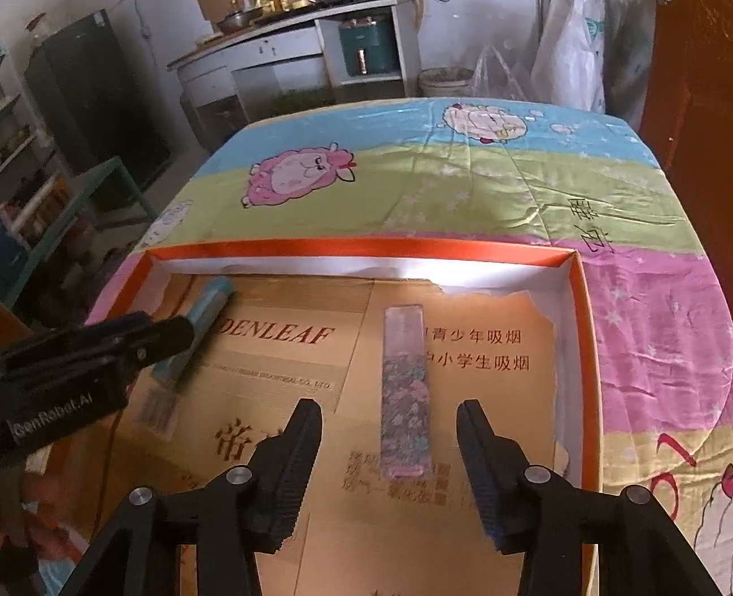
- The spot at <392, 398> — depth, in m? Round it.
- around 0.14 m
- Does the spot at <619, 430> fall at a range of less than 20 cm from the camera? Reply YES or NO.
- YES
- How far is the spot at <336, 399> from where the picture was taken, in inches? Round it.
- around 6 in
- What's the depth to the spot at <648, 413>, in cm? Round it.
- around 12 cm
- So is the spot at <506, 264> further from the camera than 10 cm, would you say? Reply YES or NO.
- YES
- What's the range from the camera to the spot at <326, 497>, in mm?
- around 134 mm
